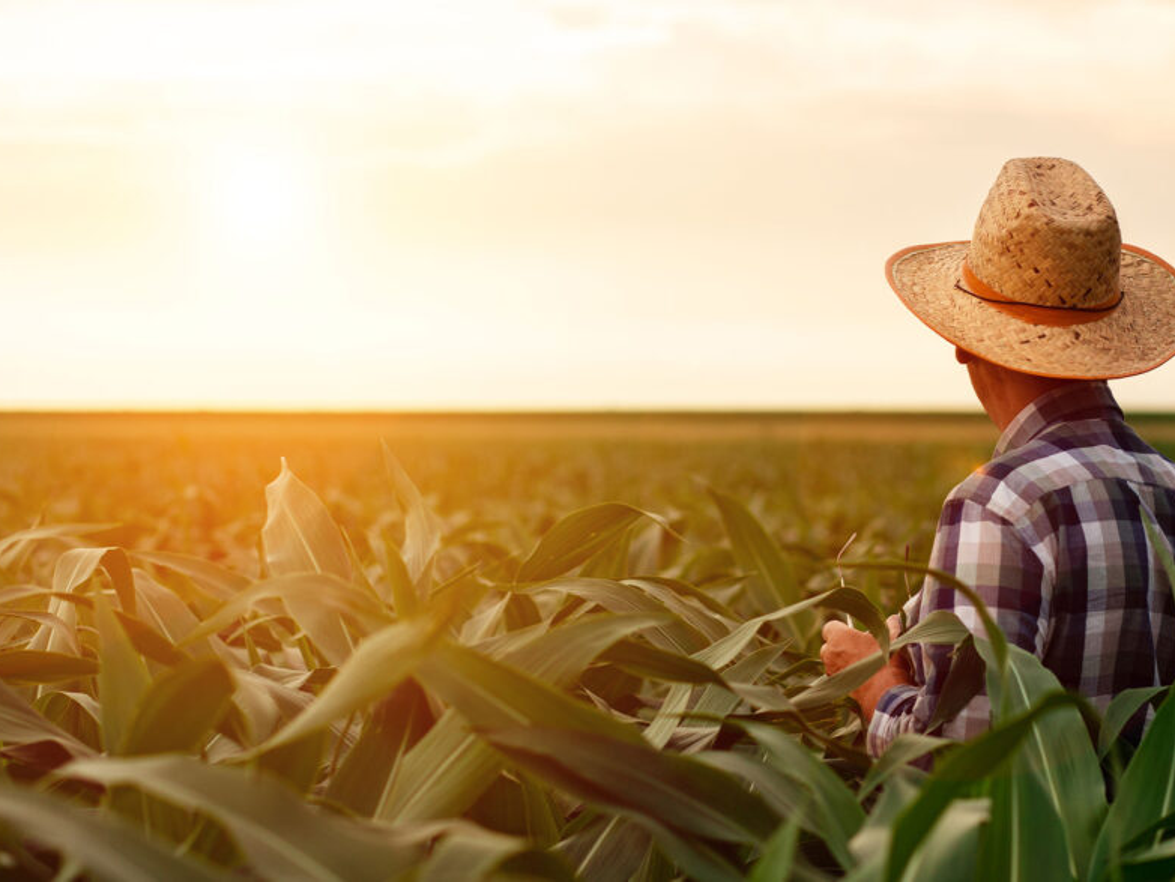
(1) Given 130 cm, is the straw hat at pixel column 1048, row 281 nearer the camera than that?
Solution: No.
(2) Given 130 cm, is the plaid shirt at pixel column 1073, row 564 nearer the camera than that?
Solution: No.
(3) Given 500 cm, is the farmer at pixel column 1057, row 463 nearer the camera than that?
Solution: Yes.
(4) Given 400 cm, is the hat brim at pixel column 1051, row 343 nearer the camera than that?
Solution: Yes.
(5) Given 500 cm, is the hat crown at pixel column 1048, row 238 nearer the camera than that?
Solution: Yes.
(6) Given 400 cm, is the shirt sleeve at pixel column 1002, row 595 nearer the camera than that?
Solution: Yes.
